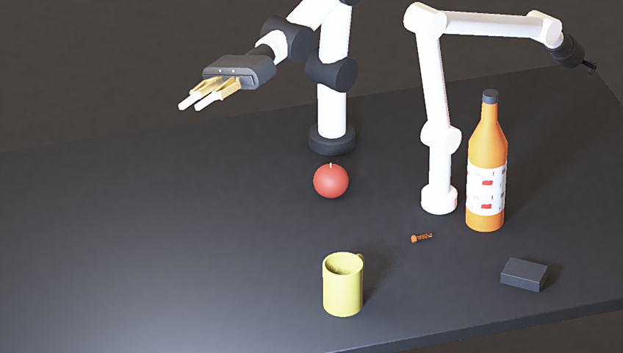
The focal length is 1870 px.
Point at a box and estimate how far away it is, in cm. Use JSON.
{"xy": [524, 274], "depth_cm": 356.6}
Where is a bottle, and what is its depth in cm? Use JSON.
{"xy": [486, 169], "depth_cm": 364.0}
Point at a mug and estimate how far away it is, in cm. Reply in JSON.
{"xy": [343, 284], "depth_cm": 346.4}
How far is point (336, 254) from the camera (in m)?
3.511
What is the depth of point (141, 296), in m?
3.567
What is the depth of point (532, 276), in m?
3.562
